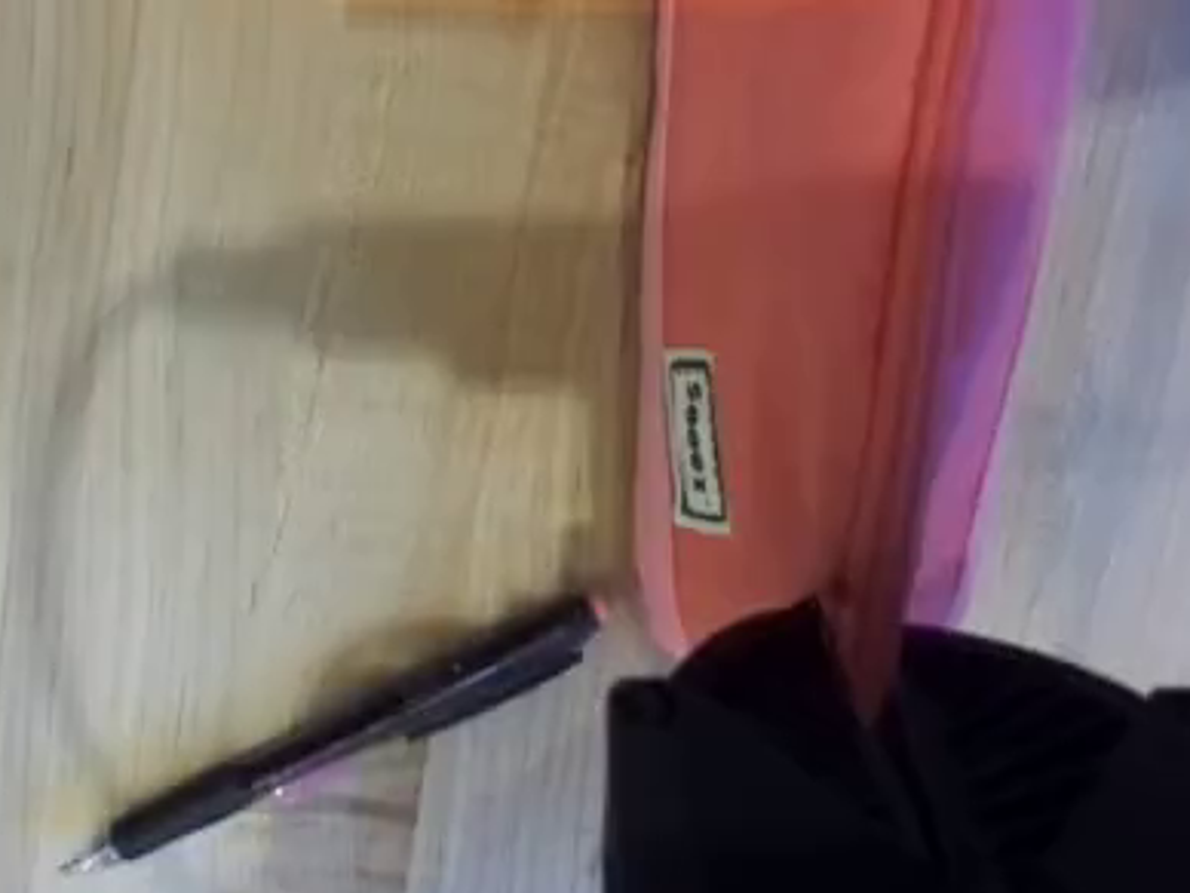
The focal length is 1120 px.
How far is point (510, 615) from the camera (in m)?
0.27
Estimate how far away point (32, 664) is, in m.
0.27
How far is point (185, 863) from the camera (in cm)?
27.7
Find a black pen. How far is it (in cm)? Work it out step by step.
Location: (522, 655)
Opposite edges: (71, 873), (604, 615)
Apparent span = sqrt((604 - 71)**2 + (873 - 615)**2) = 592 px
Physical span ~ 14.7 cm
Depth = focal length * physical span / apparent span = 1120 * 14.7 / 592 = 27.8 cm
